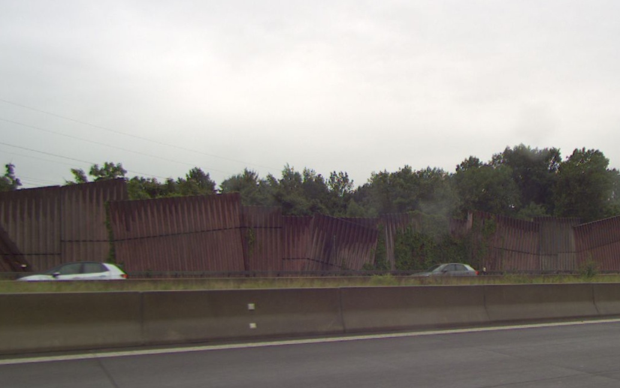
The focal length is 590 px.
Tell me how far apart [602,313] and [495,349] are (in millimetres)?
6242

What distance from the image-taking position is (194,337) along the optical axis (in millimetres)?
9555

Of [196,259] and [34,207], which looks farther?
[196,259]

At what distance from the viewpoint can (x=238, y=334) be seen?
987cm

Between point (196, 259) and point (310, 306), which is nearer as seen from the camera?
point (310, 306)

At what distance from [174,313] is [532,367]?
18.4ft

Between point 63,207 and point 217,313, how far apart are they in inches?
848

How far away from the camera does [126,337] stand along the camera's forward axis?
9.13 metres

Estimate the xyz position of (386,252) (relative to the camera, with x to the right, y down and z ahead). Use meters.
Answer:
(4.72, 3.45, 35.92)

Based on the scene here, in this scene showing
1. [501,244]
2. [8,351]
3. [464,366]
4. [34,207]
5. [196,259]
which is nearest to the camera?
[464,366]

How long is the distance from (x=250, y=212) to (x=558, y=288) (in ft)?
70.5

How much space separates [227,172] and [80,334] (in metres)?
50.4

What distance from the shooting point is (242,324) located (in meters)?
9.97

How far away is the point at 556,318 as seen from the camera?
40.1ft

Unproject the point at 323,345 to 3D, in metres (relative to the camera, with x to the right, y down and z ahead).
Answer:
(0.21, 2.19, 8.75)

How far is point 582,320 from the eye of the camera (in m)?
12.0

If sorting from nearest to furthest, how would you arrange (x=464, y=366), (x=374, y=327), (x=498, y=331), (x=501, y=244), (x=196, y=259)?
(x=464, y=366)
(x=498, y=331)
(x=374, y=327)
(x=196, y=259)
(x=501, y=244)

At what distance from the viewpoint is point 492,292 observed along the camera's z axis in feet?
41.0

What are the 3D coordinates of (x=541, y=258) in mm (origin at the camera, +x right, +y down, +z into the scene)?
(17028, 4521, 41778)

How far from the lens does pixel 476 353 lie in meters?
8.09

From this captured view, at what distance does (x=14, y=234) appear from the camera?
92.3 ft

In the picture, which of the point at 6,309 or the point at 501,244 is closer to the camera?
the point at 6,309

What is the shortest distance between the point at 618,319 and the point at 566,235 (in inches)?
1325
